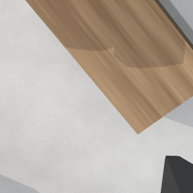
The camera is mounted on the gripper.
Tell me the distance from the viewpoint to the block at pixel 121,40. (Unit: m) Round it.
0.20 metres.
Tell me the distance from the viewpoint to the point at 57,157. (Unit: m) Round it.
0.27 metres.
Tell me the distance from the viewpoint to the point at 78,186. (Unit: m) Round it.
0.27 metres.
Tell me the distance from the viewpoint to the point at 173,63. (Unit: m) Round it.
0.20 metres.
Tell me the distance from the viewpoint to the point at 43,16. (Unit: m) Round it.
0.20 metres.
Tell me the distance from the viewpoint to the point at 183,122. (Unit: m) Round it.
0.25 metres.
